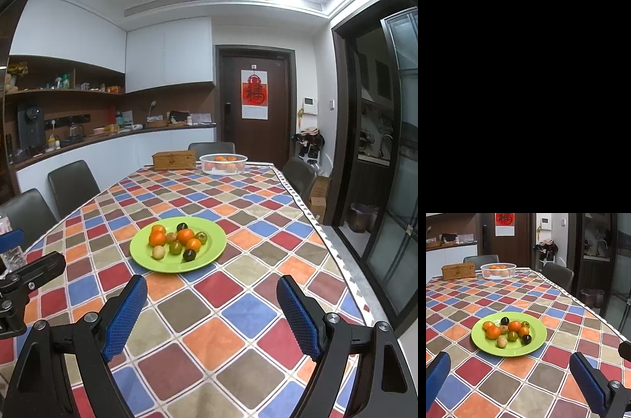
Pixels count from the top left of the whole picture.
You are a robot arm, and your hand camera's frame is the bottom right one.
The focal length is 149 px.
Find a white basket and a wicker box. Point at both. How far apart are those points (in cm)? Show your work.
White basket: pixel (498, 270), depth ≈ 96.4 cm
Wicker box: pixel (458, 270), depth ≈ 102.0 cm
Gap across the image ≈ 30.7 cm
Depth gap = 102.0 - 96.4 = 5.6 cm
Distance = √(gap across the image² + depth gap²) = √(30.7² + 5.6²) = 31.2 cm
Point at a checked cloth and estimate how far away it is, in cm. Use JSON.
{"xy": [519, 391], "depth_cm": 26.9}
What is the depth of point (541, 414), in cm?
21.9
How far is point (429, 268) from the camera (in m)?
1.845
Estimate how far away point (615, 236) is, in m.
1.080
